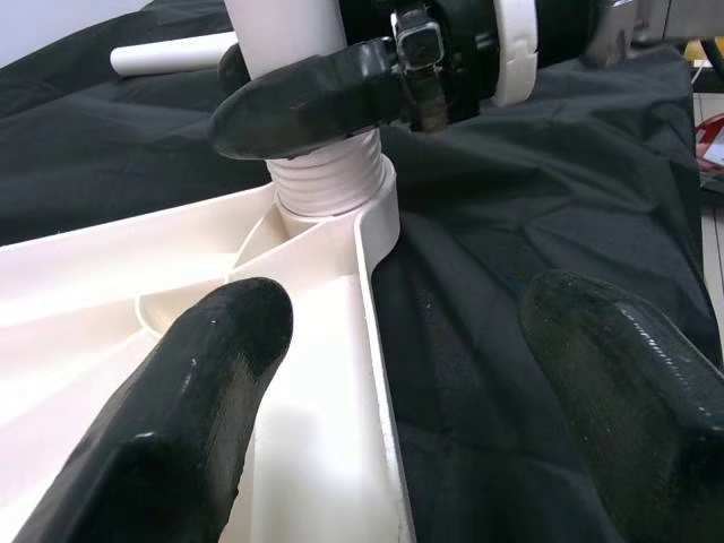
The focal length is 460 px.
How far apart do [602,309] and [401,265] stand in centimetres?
12.6

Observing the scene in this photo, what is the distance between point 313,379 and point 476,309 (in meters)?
0.067

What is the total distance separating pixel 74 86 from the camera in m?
0.383

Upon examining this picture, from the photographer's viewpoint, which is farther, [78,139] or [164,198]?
[78,139]

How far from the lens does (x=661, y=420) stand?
5.9 cm

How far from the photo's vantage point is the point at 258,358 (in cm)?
8.3

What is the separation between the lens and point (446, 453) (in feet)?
0.453

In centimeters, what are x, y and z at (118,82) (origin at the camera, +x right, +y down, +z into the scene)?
(-20.9, -15.9, 38.1)

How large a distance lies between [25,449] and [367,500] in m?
0.110

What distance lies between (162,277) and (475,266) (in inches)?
5.30

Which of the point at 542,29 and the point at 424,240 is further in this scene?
the point at 424,240

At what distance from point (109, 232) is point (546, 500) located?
0.629 ft

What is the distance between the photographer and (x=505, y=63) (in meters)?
0.142

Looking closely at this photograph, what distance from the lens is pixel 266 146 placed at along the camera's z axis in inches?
5.98

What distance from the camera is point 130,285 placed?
0.198 meters

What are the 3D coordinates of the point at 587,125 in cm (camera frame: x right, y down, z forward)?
(11.5, -7.6, 23.8)

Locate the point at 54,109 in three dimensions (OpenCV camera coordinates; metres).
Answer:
(-0.243, -0.126, 0.353)

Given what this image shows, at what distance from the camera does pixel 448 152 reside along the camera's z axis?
0.789 feet

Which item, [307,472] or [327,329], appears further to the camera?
[327,329]

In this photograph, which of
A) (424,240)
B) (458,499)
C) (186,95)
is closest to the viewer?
(458,499)

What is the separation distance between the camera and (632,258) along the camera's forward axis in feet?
0.591

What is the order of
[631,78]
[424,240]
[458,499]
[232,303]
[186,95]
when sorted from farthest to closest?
[186,95], [631,78], [424,240], [458,499], [232,303]
